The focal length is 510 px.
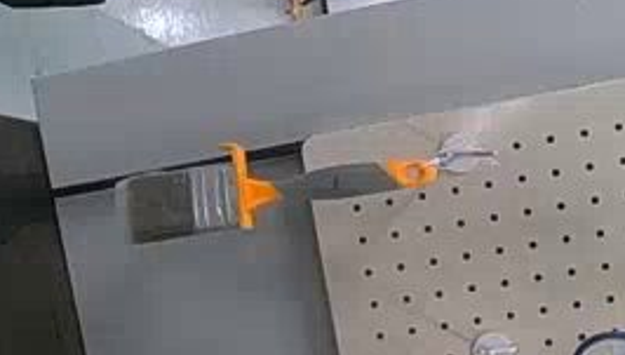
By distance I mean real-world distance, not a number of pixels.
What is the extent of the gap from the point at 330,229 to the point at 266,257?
0.077m

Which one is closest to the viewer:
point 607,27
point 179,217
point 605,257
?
point 179,217

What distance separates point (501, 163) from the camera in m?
0.427

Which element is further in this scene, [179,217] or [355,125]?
[355,125]

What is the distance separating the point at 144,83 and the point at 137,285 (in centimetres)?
19.7

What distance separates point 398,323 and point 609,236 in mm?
198

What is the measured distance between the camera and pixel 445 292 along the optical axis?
43.4cm

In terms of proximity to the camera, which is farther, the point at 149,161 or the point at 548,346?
the point at 149,161

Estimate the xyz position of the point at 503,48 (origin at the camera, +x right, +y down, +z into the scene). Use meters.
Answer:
(0.174, -0.117, 0.455)

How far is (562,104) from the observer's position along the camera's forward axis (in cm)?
42.1

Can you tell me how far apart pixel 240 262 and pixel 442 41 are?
280 millimetres

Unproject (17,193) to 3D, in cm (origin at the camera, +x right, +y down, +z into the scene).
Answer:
(-26.9, 1.6, 49.5)

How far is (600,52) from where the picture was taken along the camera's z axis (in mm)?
440

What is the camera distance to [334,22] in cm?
48.5

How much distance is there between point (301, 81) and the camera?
48.8 centimetres

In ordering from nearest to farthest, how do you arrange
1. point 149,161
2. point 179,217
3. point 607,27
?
point 179,217 < point 607,27 < point 149,161

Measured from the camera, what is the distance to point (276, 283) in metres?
0.489

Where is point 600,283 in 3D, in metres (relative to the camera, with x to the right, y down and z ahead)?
(0.248, 0.091, 0.411)

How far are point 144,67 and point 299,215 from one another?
0.678ft

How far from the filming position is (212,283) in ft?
1.640

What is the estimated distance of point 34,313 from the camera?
481mm

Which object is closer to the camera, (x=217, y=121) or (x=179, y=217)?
(x=179, y=217)

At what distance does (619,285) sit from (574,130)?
5.50 inches
